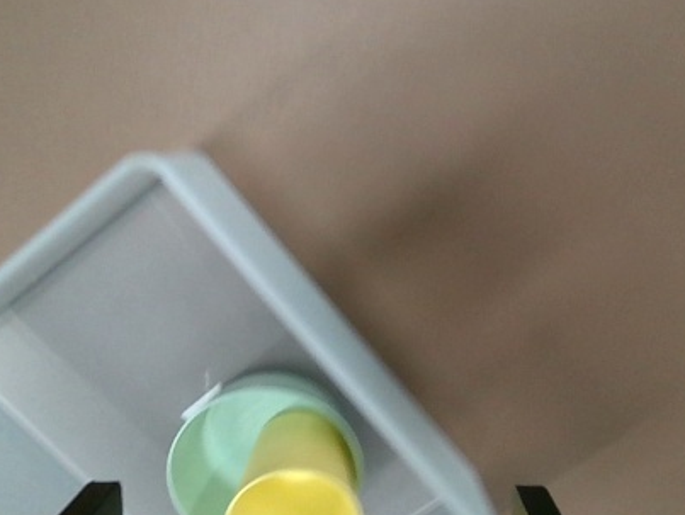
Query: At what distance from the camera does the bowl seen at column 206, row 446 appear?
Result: 16.8 inches
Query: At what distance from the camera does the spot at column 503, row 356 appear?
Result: 17.3 inches
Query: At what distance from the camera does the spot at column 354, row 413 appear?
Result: 17.7 inches
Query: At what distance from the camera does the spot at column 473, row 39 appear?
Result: 14.9 inches
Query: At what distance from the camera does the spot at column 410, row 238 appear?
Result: 16.3 inches
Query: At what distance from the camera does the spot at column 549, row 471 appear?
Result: 18.3 inches
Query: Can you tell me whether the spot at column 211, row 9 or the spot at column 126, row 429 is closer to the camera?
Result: the spot at column 211, row 9
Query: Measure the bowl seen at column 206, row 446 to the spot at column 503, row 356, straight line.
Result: 8.0 inches
